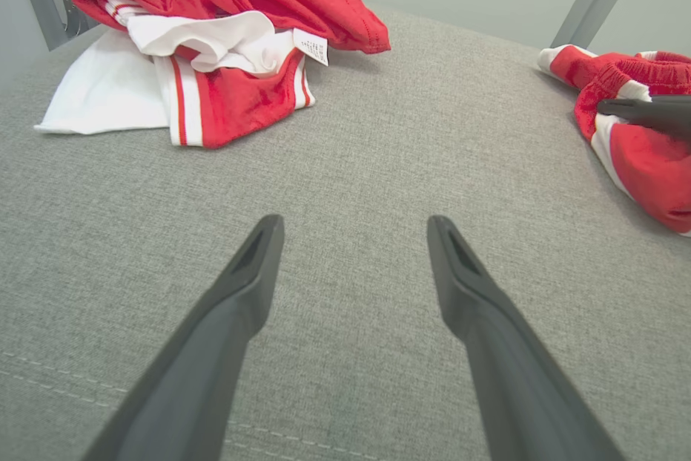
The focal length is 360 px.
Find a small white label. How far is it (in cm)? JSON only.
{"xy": [312, 45], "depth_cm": 26.1}
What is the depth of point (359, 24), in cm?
26.8
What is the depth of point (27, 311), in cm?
14.9
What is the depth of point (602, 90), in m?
0.28
